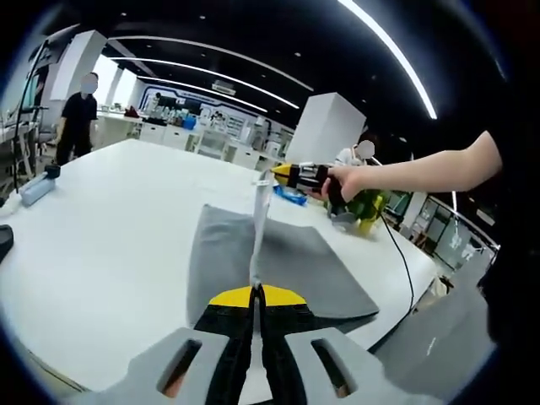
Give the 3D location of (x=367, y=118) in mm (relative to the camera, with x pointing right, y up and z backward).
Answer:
(2531, 2096, -3402)

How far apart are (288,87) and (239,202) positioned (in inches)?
179.45

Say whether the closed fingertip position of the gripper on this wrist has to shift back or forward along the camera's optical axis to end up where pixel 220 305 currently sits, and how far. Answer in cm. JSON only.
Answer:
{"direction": "back", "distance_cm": 4.2}

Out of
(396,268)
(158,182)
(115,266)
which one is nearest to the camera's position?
(115,266)

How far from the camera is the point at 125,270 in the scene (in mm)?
178

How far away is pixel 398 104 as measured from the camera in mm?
2165

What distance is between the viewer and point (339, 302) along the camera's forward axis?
0.934 feet

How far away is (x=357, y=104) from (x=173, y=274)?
430.3 centimetres

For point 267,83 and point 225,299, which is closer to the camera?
point 225,299

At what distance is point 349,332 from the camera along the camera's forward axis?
0.217 metres

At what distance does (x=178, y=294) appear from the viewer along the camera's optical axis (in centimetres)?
19.3

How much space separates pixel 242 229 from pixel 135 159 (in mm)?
543

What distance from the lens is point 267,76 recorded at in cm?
365.8

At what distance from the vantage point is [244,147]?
2.912 m

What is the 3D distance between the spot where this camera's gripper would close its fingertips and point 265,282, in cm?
17.5

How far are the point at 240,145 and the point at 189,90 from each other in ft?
12.755

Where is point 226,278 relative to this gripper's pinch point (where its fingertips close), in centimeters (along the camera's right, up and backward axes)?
(-5.4, -6.3, -13.4)

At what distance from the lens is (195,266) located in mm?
253

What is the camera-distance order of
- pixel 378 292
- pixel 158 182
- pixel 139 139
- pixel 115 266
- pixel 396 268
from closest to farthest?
pixel 115 266 → pixel 378 292 → pixel 158 182 → pixel 396 268 → pixel 139 139

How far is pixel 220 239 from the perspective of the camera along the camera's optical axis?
34.7 cm

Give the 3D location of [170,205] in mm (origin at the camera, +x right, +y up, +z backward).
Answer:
(-221, 0, -385)

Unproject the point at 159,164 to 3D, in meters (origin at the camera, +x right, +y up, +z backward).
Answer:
(-0.415, 0.161, -0.615)

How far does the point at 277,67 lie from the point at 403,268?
4.120m

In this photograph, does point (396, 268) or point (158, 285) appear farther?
point (396, 268)

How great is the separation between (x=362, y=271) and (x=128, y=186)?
69.3 centimetres

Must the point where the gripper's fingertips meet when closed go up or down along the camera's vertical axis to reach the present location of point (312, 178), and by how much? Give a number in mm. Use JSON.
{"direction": "up", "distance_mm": 109}

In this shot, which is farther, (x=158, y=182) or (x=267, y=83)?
(x=267, y=83)
